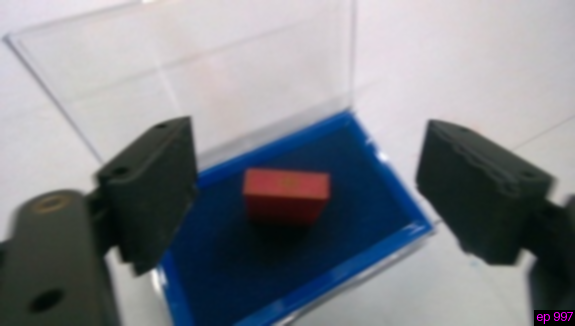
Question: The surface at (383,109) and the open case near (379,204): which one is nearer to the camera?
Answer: The open case near (379,204).

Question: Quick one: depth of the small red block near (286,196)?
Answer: 0.116 meters.

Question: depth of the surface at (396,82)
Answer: 0.215 meters.

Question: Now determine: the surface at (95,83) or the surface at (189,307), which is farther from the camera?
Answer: The surface at (95,83).

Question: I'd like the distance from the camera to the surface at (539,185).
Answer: 0.065 meters.

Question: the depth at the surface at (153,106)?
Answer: 0.193 meters.

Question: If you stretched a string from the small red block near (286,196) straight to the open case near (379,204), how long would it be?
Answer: 0.064 meters.

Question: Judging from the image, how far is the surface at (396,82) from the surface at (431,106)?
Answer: 0.030 meters.

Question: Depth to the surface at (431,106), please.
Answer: 0.208 meters.

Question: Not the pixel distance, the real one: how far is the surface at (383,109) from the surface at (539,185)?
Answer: 0.145 meters.

